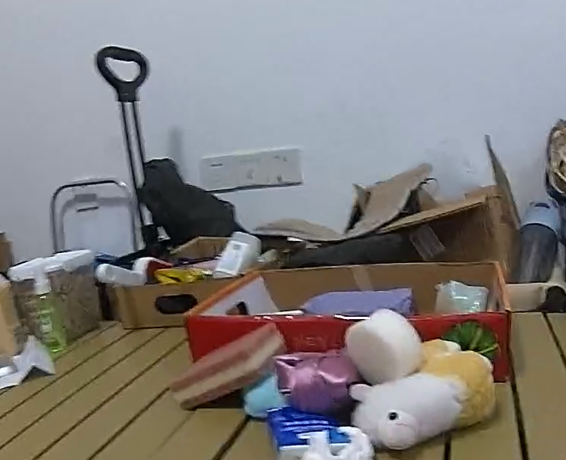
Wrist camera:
Which of the spot at <14, 283> or the spot at <376, 109> is the shorter distance from the camera?
spot at <14, 283>
Between the spot at <353, 391> and the spot at <39, 35>, which is at greater depth?
spot at <39, 35>
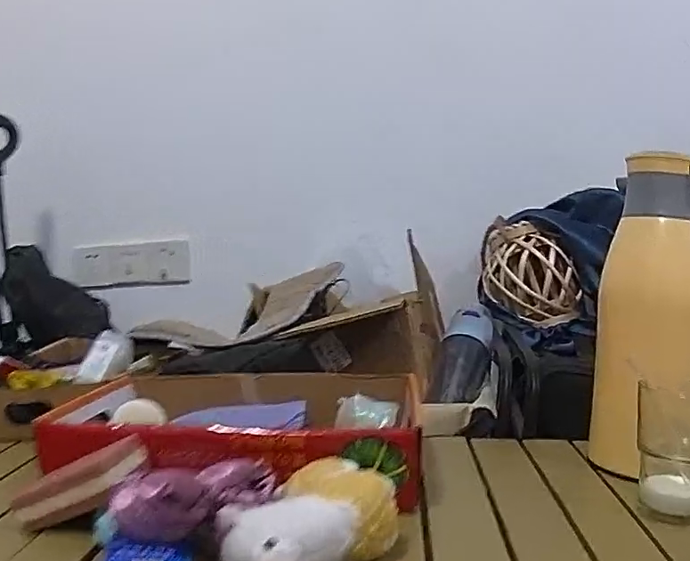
Which of the spot at <44, 543> or the spot at <158, 158> is the shorter distance from the camera?
spot at <44, 543>
Between the spot at <65, 87> and the spot at <661, 538>, which is at greater depth?
spot at <65, 87>
